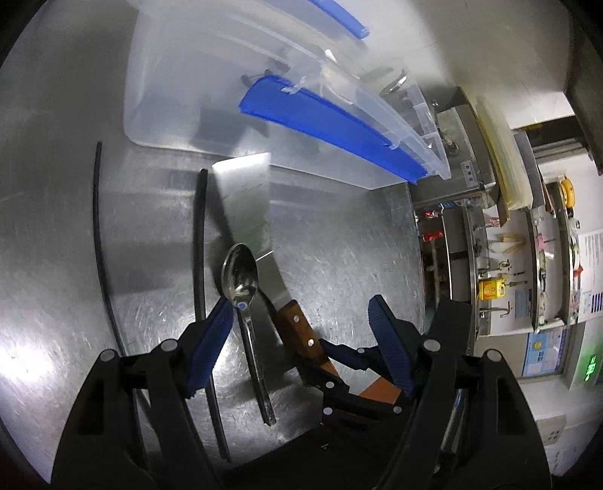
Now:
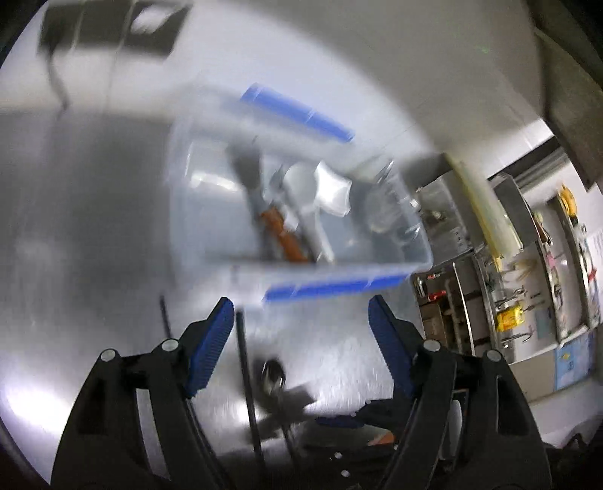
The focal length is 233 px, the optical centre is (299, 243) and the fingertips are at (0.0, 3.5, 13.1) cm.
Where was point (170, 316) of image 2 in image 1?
[105, 180]
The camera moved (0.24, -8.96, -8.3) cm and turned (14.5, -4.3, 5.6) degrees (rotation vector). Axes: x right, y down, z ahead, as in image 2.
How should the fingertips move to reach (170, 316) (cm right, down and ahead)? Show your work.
In image 1: (105, 180)
Lens distortion: too large to triangulate
Depth ~ 22.7 cm
Right of the camera ~ -14.7 cm
Down from the camera ~ 8.3 cm
Offset = (right, down, depth) - fingertips = (-14.7, 8.3, 22.7) - (0.0, 3.5, 13.1) = (-14.7, 4.8, 9.6) cm
Is that point where the fingertips would close? no
